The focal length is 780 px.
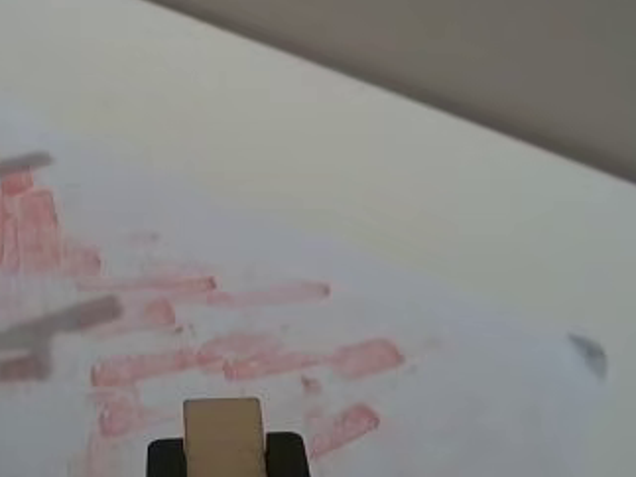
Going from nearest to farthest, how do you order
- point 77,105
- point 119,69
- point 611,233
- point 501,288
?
point 501,288 → point 611,233 → point 77,105 → point 119,69

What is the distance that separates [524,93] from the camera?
33.9 cm

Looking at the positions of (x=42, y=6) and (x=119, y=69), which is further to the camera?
(x=42, y=6)

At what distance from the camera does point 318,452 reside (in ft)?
0.721

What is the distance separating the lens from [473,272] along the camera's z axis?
0.283 m

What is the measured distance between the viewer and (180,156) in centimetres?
31.1

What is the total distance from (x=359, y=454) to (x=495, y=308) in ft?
0.259

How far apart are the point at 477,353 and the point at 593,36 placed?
137mm

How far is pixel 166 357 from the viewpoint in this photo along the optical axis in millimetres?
235

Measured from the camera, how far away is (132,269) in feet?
0.858

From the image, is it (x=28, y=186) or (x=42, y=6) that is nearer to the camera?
(x=28, y=186)

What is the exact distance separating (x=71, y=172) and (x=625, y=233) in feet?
0.693

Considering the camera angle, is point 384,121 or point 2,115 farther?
point 384,121

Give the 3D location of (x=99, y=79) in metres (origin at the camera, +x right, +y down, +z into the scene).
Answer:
(-0.100, -0.073, 0.346)

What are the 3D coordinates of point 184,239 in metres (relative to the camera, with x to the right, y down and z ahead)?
(-0.048, 0.000, 0.276)

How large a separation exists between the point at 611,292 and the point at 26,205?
0.693ft

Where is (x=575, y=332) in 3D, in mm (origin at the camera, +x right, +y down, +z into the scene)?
(84, 31, 269)

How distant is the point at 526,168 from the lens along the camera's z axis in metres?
0.329

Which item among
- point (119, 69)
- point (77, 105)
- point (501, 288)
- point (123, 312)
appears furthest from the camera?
point (119, 69)

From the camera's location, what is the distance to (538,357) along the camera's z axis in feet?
0.850

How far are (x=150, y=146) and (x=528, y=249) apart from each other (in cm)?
15.1

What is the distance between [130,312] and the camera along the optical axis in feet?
0.810

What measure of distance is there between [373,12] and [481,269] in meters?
0.134
